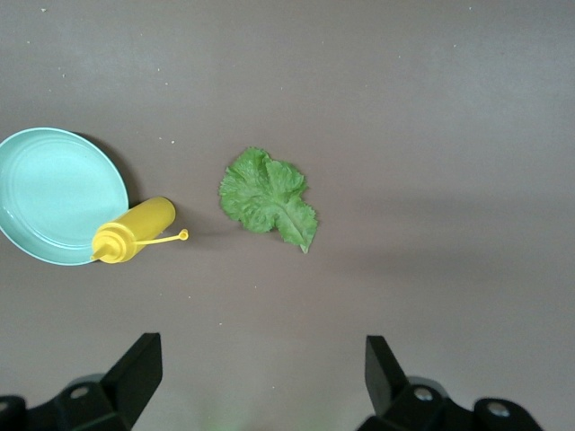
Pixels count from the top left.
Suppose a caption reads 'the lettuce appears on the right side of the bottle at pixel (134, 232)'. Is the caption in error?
no
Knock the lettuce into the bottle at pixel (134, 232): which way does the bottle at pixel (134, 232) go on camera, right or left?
left
